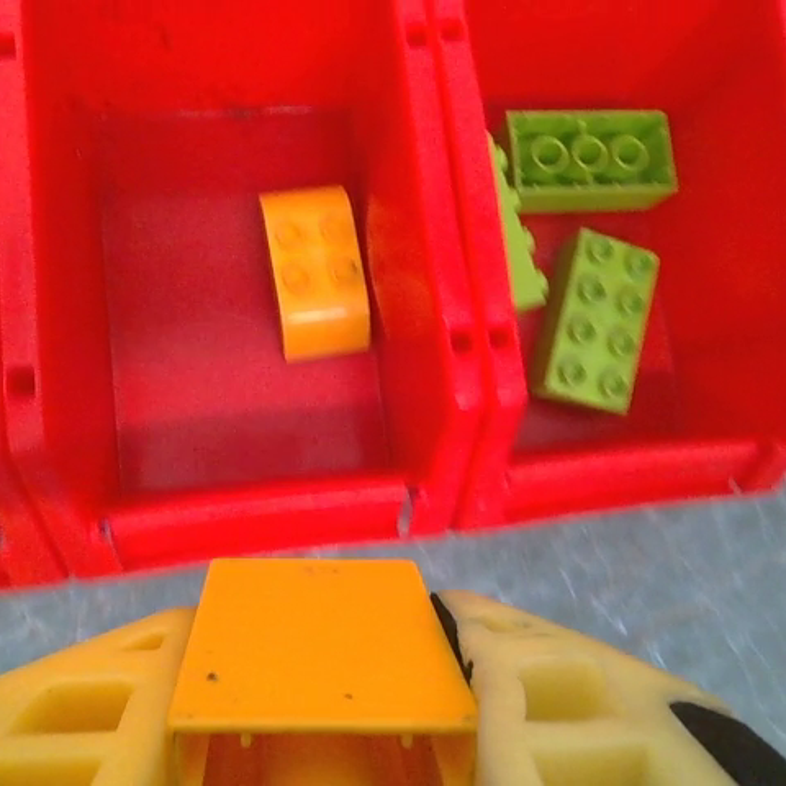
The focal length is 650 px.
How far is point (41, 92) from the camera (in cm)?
17.9
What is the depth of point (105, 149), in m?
0.24
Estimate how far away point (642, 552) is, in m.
0.25
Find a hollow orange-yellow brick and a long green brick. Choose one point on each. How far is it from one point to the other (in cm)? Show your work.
Hollow orange-yellow brick: at (310, 230), depth ≈ 22.9 cm
Long green brick: at (590, 339), depth ≈ 23.2 cm
Gap across the image ≈ 10.8 cm
Depth gap = 23.2 − 22.9 = 0.3 cm
Distance = √(gap across the image² + depth gap²) = √(10.8² + 0.3²) = 10.8 cm
